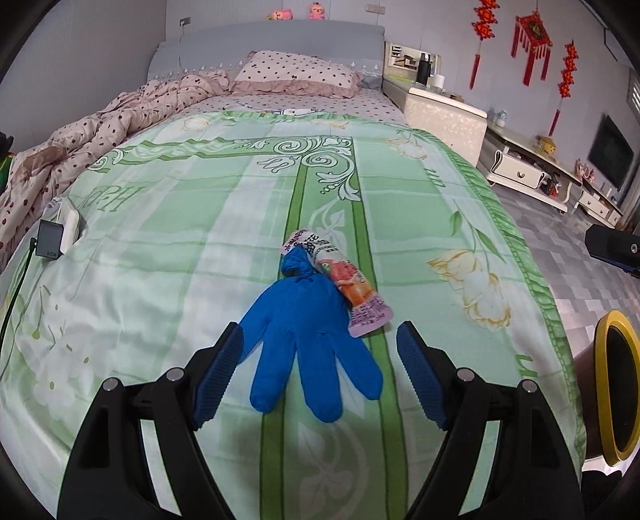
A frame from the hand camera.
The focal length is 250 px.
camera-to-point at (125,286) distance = 214 millimeters
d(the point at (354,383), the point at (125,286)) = 261 millimeters
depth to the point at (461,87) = 1562 millimeters
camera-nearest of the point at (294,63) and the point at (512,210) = the point at (294,63)
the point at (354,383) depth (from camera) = 166 millimeters
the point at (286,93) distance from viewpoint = 1199 millimeters
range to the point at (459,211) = 319 millimeters
